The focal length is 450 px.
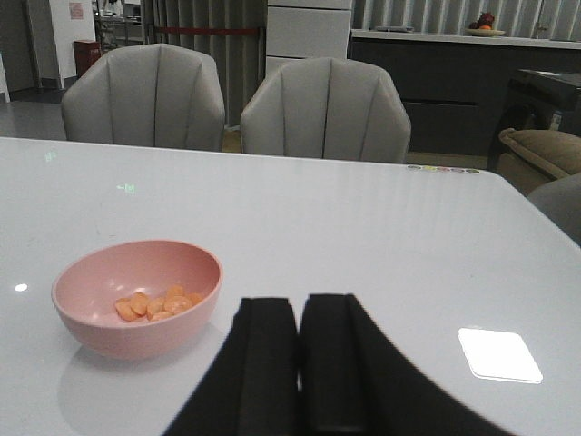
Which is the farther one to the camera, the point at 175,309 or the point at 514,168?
the point at 514,168

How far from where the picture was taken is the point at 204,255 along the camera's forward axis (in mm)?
425

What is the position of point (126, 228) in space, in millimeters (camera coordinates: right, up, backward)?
(-212, -28, -590)

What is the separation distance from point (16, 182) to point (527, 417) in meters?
0.754

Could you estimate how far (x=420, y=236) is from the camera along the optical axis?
606 mm

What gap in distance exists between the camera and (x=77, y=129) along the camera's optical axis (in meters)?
1.301

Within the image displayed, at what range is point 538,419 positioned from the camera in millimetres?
334

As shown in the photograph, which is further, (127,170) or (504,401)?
(127,170)

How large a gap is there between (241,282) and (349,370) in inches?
15.75

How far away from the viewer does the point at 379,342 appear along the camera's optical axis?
9.2cm

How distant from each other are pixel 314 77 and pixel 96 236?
35.90 inches

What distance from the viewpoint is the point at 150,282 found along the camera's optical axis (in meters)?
0.437

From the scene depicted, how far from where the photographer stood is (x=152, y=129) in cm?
140.0

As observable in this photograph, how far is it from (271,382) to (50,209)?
645 millimetres

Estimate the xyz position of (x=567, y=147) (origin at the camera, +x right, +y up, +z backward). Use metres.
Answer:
(0.837, 0.179, -1.349)

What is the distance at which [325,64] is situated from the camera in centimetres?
131.9

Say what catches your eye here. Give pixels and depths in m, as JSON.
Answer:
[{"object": "bowl", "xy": [135, 332], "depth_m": 0.321}]

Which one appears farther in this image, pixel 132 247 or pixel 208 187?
pixel 208 187
